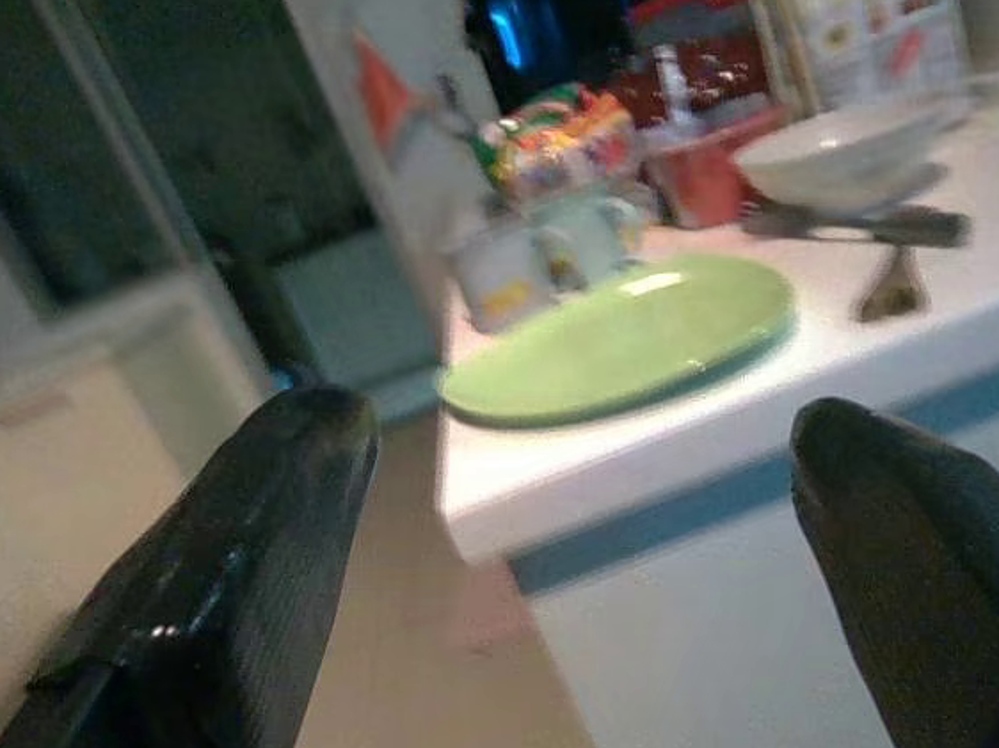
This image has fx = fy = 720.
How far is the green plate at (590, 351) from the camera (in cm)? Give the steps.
Actual span ≈ 22.5 cm
Edge pixels: (443, 399), (790, 286)
Apparent span = √((790 − 443)² + (399 − 286)²) = 365 px
Distance = focal length × actual span ÷ apparent span = 720 × 22.5 ÷ 365 = 44.4 cm
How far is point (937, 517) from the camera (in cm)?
6.9
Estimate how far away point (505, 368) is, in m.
0.509
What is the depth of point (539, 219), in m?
0.607
